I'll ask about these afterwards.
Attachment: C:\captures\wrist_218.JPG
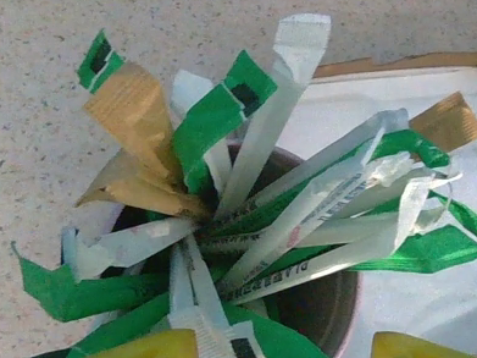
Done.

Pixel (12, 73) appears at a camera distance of 316 mm.
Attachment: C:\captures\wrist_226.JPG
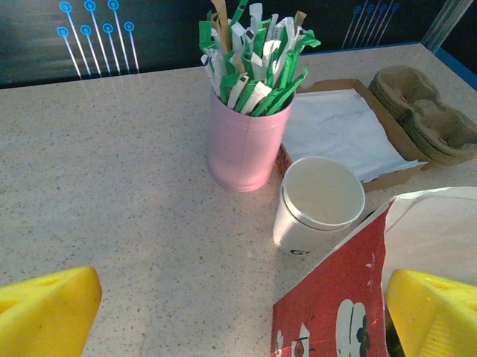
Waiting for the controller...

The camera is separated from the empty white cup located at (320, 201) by 373 mm.
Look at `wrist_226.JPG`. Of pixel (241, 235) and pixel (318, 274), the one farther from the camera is pixel (241, 235).
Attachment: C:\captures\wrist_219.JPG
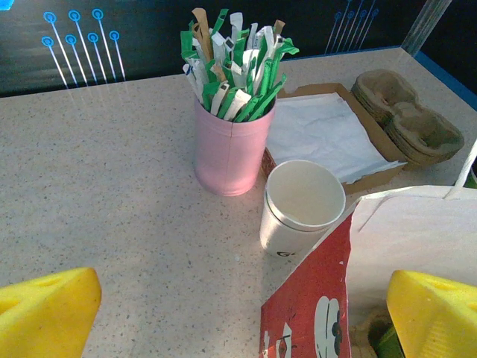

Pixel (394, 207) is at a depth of 171 mm.
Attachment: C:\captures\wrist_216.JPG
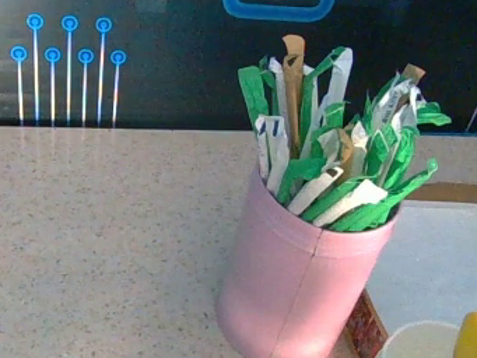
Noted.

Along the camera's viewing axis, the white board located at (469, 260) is 539 mm out.
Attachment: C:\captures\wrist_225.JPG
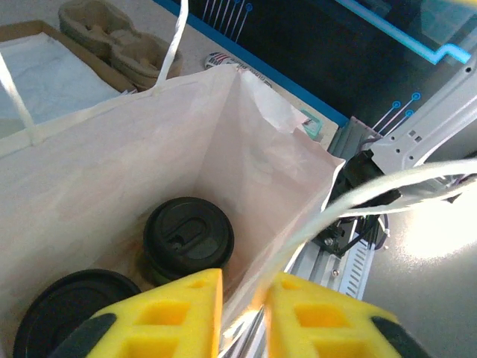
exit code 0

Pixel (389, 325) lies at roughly 59 mm from the camera.
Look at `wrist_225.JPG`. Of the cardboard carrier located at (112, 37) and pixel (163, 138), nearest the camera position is pixel (163, 138).
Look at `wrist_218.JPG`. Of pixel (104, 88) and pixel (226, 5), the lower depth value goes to pixel (104, 88).
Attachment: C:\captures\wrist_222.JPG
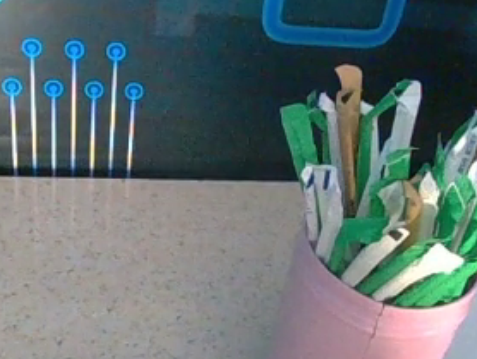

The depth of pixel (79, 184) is 634 mm.
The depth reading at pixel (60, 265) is 540 mm.
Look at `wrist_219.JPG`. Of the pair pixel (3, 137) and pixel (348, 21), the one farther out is pixel (348, 21).
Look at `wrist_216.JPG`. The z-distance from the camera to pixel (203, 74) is 649 mm.
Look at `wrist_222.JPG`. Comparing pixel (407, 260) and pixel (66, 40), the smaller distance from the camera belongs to pixel (407, 260).
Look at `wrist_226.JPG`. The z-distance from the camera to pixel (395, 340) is 311 mm.
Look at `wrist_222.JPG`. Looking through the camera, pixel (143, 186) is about 647 mm away.
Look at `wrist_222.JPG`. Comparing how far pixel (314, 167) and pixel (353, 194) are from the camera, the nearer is pixel (314, 167).
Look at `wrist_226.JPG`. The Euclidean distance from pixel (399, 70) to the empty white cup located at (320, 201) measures 356 mm.
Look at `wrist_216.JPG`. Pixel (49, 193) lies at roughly 538 mm from the camera.
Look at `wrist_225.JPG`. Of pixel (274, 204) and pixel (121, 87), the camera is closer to pixel (274, 204).
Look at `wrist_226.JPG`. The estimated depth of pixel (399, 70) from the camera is 547 mm.
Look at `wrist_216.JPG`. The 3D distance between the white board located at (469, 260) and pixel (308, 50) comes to 292 mm.
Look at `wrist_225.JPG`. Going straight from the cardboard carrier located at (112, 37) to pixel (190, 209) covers 379 mm.
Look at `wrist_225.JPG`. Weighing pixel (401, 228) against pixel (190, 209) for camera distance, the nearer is pixel (190, 209).
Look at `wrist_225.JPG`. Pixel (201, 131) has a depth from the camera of 257 mm.
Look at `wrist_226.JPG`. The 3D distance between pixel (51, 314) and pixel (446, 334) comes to 96 mm.
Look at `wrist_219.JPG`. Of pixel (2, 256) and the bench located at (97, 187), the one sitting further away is the bench located at (97, 187).
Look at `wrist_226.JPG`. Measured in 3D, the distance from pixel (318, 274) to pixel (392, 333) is 176 mm.
